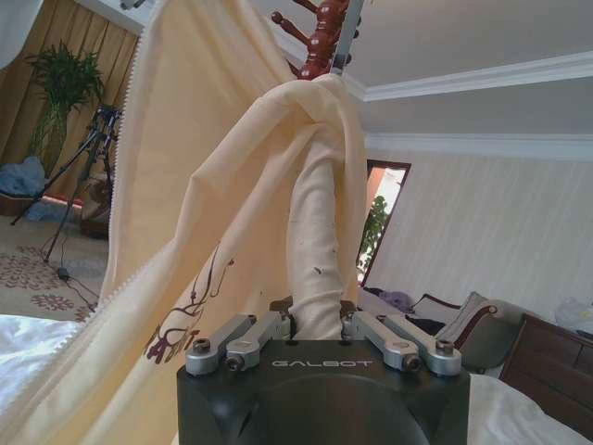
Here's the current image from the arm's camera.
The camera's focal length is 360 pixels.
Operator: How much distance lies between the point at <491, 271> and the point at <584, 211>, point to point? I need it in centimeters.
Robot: approximately 90.7 cm
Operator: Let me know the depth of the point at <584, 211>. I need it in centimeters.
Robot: approximately 303.3 cm
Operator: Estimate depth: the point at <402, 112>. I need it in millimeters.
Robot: approximately 4190 mm
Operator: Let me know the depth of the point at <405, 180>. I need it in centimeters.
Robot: approximately 479.0 cm
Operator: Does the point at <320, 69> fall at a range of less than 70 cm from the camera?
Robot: no
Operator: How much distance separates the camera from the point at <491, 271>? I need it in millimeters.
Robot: approximately 3518 mm
